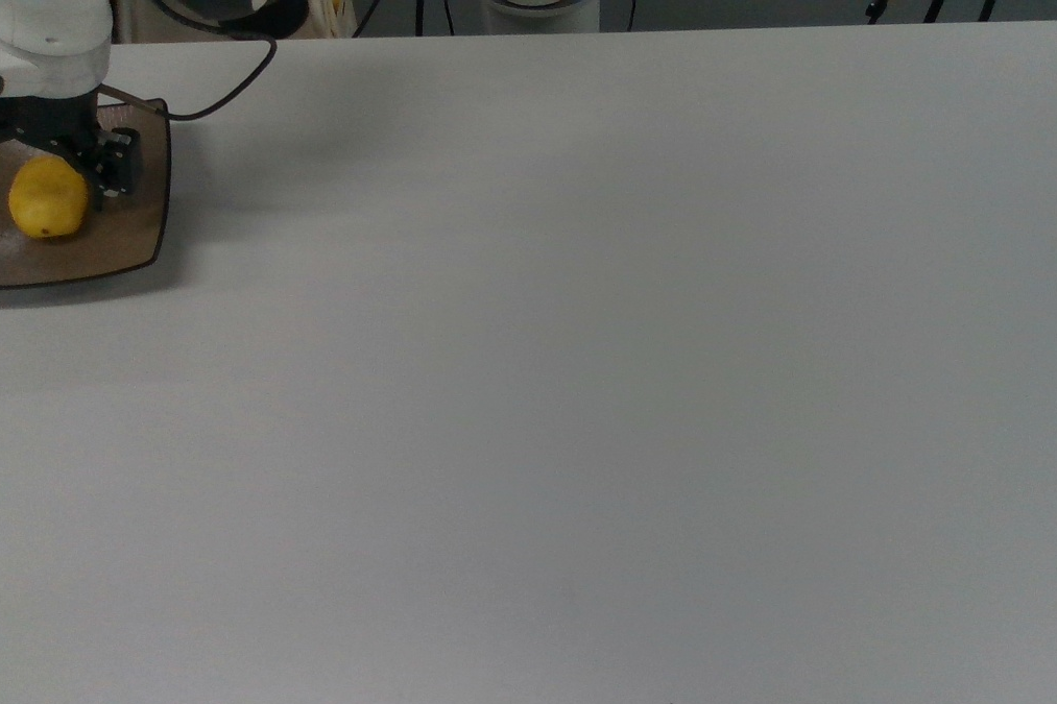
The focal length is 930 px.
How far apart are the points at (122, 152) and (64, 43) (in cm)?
13.5
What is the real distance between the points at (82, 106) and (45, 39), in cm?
9.2
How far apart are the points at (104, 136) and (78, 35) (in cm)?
13.7
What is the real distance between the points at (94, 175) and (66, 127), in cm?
7.6
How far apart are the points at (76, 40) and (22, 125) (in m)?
0.11
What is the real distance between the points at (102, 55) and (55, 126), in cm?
8.1
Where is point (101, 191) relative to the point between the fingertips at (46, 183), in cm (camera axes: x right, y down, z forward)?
5.6, 1.0, -1.1
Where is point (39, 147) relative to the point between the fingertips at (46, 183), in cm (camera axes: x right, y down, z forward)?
2.9, -1.8, -5.7
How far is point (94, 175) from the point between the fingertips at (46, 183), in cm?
7.1
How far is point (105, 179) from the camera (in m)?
0.82
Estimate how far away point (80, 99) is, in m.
0.72
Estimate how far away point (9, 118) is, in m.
0.72
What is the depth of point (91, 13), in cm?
64.8
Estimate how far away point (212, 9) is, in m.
0.70
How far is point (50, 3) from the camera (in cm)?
61.9
